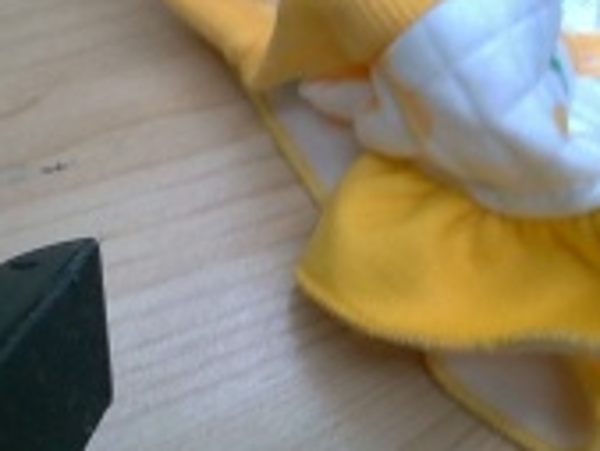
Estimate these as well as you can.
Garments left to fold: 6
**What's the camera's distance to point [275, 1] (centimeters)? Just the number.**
18.2

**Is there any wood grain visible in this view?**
Yes, on the surface.

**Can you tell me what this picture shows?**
A yellow and white fabric item with a ruffled edge lies on a light wooden surface, with a dark gripper finger at the lower left.

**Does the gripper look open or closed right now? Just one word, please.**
Open

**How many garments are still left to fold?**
6 garments

